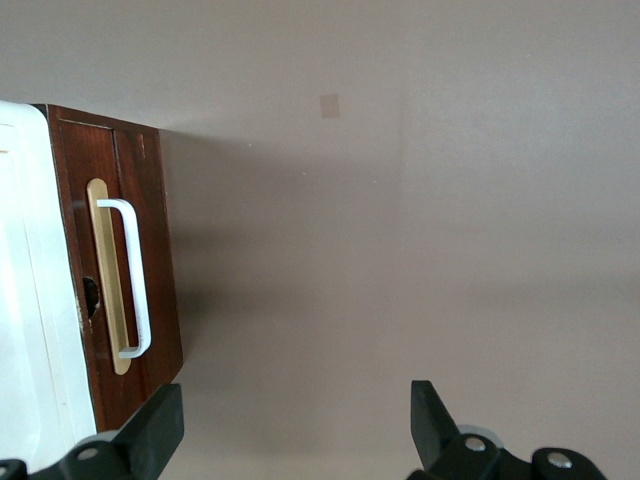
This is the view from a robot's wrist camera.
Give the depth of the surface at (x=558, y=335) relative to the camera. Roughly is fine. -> 22 inches
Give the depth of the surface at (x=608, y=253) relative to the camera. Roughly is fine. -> 21 inches
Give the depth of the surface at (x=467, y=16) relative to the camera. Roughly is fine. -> 19 inches
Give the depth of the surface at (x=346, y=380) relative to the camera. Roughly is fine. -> 23 inches
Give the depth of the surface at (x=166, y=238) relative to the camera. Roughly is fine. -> 21 inches
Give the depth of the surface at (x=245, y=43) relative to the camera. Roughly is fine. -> 19 inches
